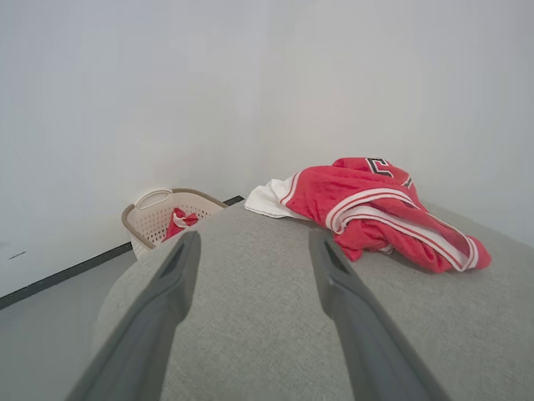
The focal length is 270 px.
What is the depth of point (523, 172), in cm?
51.8
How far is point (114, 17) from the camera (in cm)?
53.8
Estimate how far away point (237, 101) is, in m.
0.877
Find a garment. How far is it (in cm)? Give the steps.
Pixel: (355, 195)
Endpoints: (295, 174), (484, 267)
Span in pixels = sqrt((484 - 295)^2 + (267 - 174)^2) = 211 px
True span: about 23.7 cm
Distance from the camera = focal length * true span / span in pixels = 270 * 23.7 / 211 = 30.3 cm
